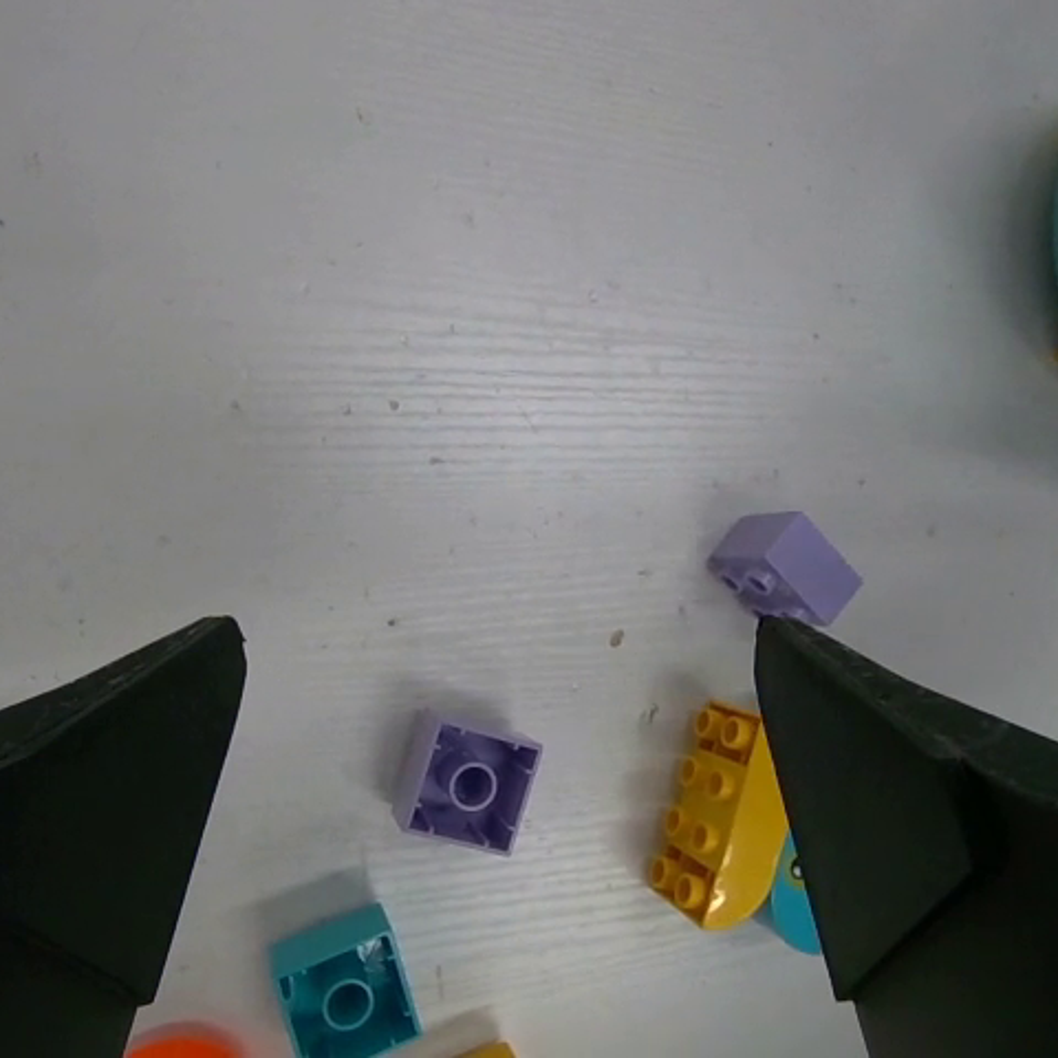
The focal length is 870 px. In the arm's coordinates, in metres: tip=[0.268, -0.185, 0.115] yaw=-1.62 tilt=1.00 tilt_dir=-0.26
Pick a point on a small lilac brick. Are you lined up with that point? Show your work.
Small lilac brick: pixel (781, 567)
Where the gripper would land if it went straight down: (391, 624)
Error right in the picture ≈ 0.110 m
Error up in the picture ≈ 0.016 m
Picture right, in the arm's axes = (cos(yaw), sin(yaw)) = (cos(-1.62), sin(-1.62)) = (-0.049, -0.999)
Picture up, in the arm's axes = (-sin(yaw), cos(yaw)) = (0.999, -0.049)
Move = error right * picture right + error up * picture up = 0.110 * (-0.049, -0.999) + 0.016 * (0.999, -0.049) = (0.011, -0.111) m
New position = tip + move = (0.268, -0.185) + (0.011, -0.111) = (0.279, -0.296) m
Length of the move = sqrt(0.011^2 + (-0.111)^2) = 0.112 m
Lined up (within 0.02 m)? 0.112 >= 0.02, so no
